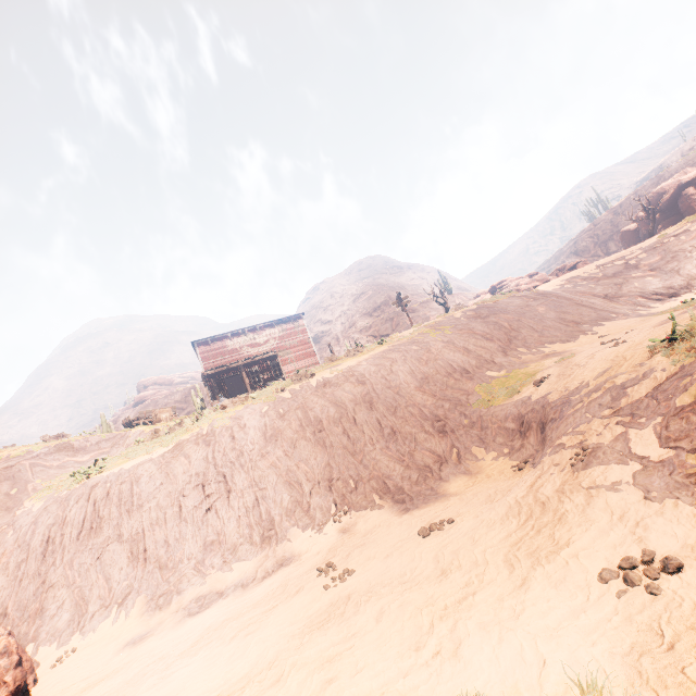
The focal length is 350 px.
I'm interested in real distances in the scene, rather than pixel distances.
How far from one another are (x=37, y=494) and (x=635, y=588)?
20779mm

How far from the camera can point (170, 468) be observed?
42.0ft

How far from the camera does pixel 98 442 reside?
2055 cm

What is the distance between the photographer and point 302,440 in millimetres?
13141

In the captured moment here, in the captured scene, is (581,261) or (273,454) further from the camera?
(581,261)

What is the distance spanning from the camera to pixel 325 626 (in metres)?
5.29

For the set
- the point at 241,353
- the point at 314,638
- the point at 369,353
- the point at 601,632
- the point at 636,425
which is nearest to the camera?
the point at 601,632

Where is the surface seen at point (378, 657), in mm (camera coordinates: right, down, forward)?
(371, 3699, 4160)

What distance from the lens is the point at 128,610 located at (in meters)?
9.70

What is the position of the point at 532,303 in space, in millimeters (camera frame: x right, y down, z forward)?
(10354, -2474, 19547)

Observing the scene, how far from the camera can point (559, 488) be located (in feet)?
19.2

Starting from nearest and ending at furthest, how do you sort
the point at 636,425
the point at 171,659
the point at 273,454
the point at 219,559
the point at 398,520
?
the point at 636,425
the point at 171,659
the point at 398,520
the point at 219,559
the point at 273,454

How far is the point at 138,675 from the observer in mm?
6258

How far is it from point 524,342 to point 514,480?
939 cm

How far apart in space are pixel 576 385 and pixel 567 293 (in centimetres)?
1954

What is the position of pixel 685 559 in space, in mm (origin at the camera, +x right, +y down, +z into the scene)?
(3527, 2209, 3635)

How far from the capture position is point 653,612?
3254mm

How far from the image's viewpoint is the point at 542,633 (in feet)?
11.6

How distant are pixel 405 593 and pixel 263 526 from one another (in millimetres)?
7088

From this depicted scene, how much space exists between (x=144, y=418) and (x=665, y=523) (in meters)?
27.2

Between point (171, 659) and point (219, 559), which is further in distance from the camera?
point (219, 559)

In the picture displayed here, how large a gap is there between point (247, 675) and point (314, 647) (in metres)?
1.02
